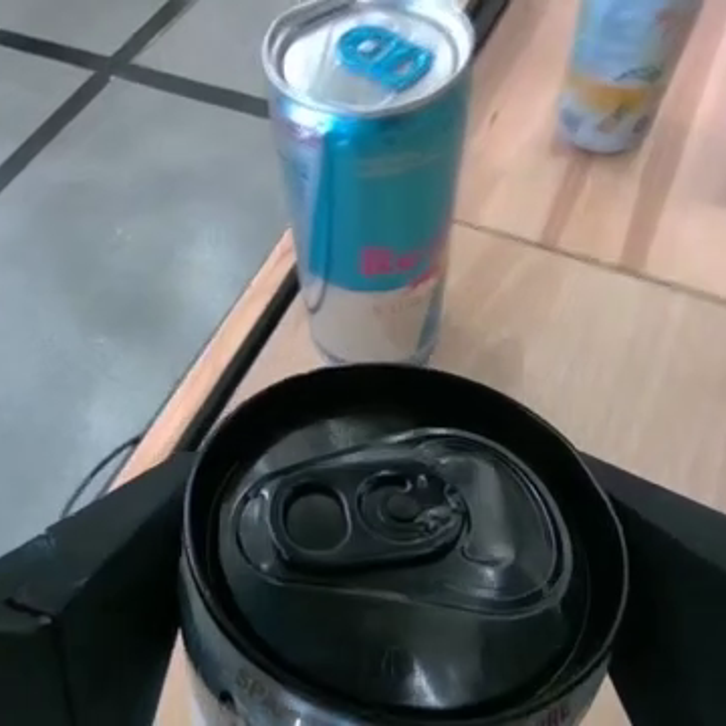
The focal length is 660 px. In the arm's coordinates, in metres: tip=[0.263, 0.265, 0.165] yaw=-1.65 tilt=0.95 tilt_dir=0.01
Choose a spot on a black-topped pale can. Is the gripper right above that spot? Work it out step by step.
Black-topped pale can: at (400, 535)
Where the gripper would land: (381, 483)
Offset right in the picture ≈ 0.002 m
Offset up in the picture ≈ -0.017 m
Picture right, in the arm's axes = (cos(yaw), sin(yaw)) = (cos(-1.65), sin(-1.65)) = (-0.079, -0.997)
Picture up, in the arm's axes = (-sin(yaw), cos(yaw)) = (0.997, -0.079)
Move = offset right * picture right + offset up * picture up = 0.002 * (-0.079, -0.997) + (-0.017) * (0.997, -0.079) = (-0.017, -0.001) m
Goal = tip + move = (0.263, 0.265) + (-0.017, -0.001) = (0.246, 0.264) m
Length of the move = sqrt((-0.017)^2 + (-0.001)^2) = 0.017 m
Lined up (within 0.02 m)? 0.017 < 0.02, so yes
